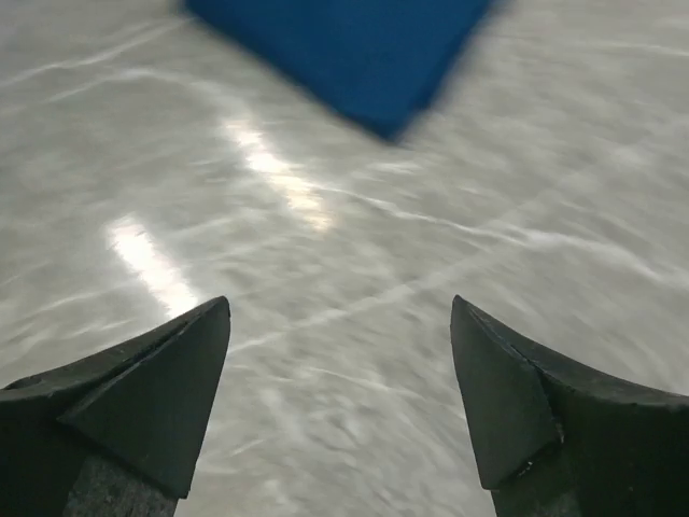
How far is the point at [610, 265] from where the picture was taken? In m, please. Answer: 0.352 m
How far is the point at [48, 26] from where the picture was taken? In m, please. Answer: 0.373 m
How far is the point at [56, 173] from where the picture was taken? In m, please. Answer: 0.360 m
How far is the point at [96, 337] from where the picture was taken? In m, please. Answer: 0.346 m
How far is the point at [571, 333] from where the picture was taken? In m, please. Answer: 0.347 m
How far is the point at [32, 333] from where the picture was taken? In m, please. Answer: 0.347 m
